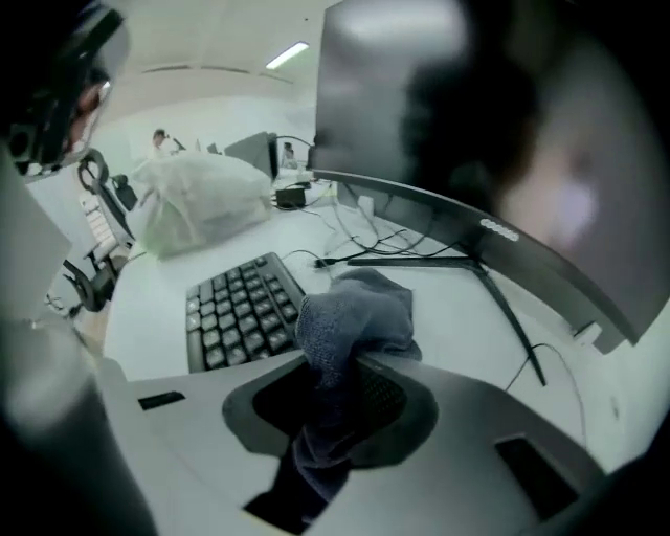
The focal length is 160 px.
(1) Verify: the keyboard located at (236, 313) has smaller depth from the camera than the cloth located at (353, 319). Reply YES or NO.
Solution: NO.
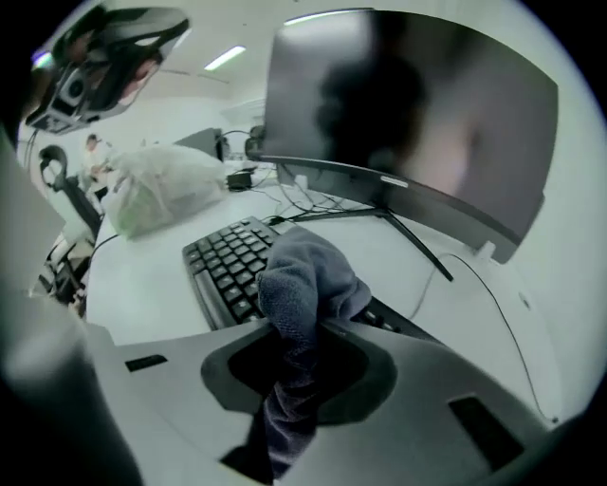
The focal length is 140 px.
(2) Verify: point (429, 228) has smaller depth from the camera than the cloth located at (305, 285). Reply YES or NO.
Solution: NO.
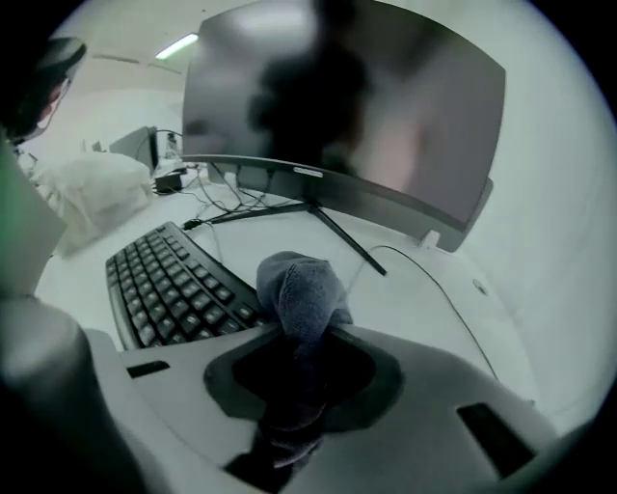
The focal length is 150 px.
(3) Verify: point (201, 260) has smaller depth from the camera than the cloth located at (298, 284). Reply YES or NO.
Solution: NO.
